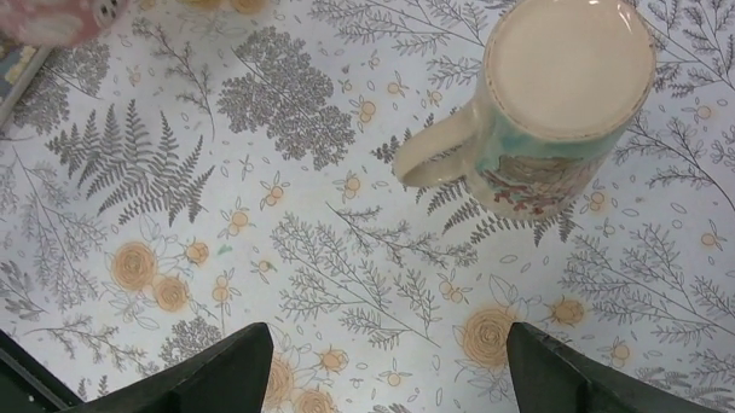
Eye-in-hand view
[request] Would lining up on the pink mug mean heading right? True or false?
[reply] false
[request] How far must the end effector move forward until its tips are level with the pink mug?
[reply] 7.1 in
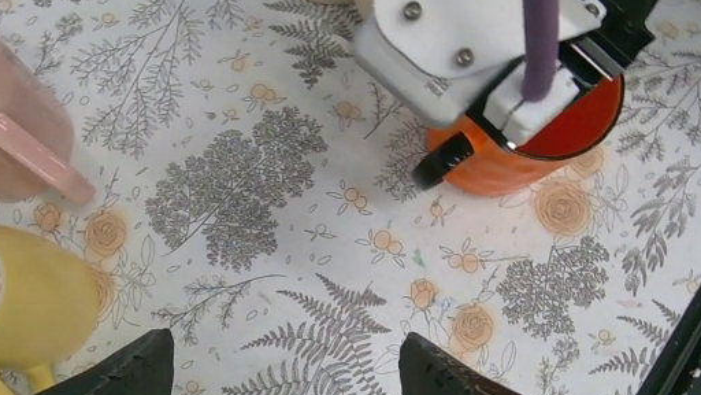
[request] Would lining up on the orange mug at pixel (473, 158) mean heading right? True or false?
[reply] true
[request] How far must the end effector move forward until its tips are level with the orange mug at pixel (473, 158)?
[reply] 6.7 in
